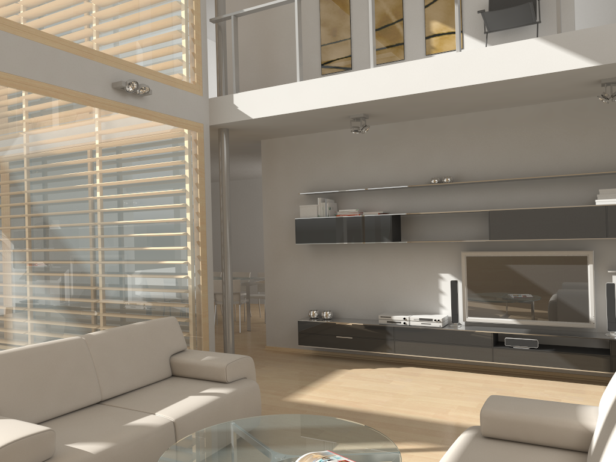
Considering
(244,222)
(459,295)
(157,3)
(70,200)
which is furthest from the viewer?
(244,222)

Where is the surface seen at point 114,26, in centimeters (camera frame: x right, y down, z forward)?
(-173, -183, 477)

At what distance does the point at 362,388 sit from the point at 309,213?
214cm

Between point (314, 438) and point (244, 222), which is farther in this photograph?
point (244, 222)

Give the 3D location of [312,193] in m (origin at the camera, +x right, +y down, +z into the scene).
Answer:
(0.05, -0.44, 6.31)

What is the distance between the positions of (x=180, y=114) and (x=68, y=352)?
2.93 metres

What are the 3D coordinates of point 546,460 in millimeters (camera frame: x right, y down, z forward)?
(1064, 1024, 2380)

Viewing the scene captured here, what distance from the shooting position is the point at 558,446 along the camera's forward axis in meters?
2.49

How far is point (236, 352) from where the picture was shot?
6717 mm

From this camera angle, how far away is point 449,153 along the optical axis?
5.73m

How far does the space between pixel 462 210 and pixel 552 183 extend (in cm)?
90

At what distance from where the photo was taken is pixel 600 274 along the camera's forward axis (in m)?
5.06

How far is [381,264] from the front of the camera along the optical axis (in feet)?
20.1

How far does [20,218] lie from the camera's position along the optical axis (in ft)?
13.0

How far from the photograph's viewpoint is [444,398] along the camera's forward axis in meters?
4.66

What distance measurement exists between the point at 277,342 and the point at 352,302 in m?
1.19

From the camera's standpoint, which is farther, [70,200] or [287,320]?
[287,320]

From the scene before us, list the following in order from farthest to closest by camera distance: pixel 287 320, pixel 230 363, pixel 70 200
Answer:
1. pixel 287 320
2. pixel 70 200
3. pixel 230 363

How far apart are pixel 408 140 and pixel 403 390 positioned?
106 inches

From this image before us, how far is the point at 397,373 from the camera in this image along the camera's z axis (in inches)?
217

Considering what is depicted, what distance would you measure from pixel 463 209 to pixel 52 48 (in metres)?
4.13

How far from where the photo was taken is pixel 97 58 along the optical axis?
4.60 meters

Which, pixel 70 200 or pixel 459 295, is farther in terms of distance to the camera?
pixel 459 295
